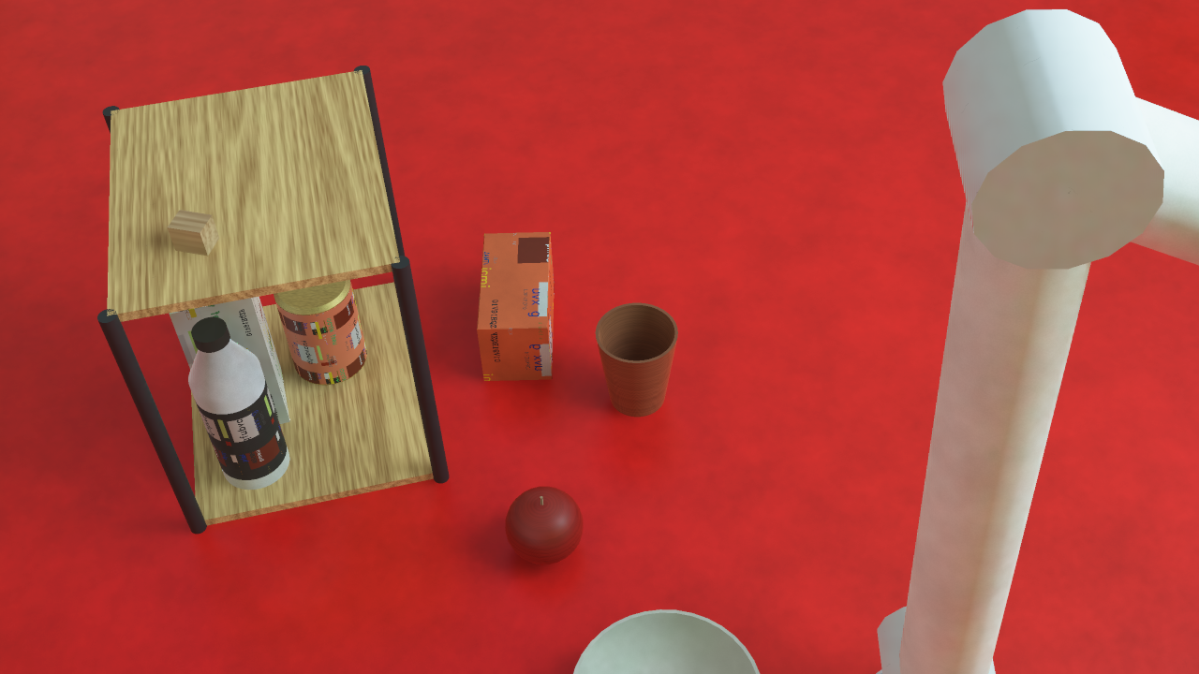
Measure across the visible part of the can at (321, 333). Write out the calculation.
Actual size: about 7.1 cm
Opposite edges: (287, 342), (359, 325)
Apparent size = sqrt((359 - 287)^2 + (342 - 325)^2) = 74 px
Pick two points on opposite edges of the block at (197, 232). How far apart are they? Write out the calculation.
Actual size: about 3.9 cm
Opposite edges: (167, 228), (218, 236)
Apparent size = sqrt((218 - 167)^2 + (236 - 228)^2) = 52 px
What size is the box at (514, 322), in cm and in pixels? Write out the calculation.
Actual size: about 15.4 cm
Opposite edges: (513, 379), (517, 233)
Apparent size = sqrt((517 - 513)^2 + (379 - 233)^2) = 146 px
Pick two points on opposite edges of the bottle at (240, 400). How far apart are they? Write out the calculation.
Actual size: about 6.1 cm
Opposite edges: (200, 414), (268, 391)
Apparent size = sqrt((268 - 200)^2 + (414 - 391)^2) = 72 px
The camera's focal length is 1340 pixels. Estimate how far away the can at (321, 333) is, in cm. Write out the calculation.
Depth = focal length * actual size / apparent size = 1340 * 7.1 / 74 = 128.6 cm
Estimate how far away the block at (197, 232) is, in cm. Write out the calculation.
Depth = focal length * actual size / apparent size = 1340 * 3.9 / 52 = 100.5 cm
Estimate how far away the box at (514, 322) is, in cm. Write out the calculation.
Depth = focal length * actual size / apparent size = 1340 * 15.4 / 146 = 141.3 cm
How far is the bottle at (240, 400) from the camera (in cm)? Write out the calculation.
Depth = focal length * actual size / apparent size = 1340 * 6.1 / 72 = 113.5 cm
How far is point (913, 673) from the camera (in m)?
0.96
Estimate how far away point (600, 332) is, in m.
1.28
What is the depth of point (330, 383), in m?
1.34
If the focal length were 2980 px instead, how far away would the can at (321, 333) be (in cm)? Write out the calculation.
Depth = focal length * actual size / apparent size = 2980 * 7.1 / 74 = 285.9 cm
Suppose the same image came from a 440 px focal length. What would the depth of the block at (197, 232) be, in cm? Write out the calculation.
Depth = focal length * actual size / apparent size = 440 * 3.9 / 52 = 33.0 cm
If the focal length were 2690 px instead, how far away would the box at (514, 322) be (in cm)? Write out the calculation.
Depth = focal length * actual size / apparent size = 2690 * 15.4 / 146 = 283.7 cm
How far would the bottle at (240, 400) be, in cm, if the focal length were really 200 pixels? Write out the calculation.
Depth = focal length * actual size / apparent size = 200 * 6.1 / 72 = 16.9 cm
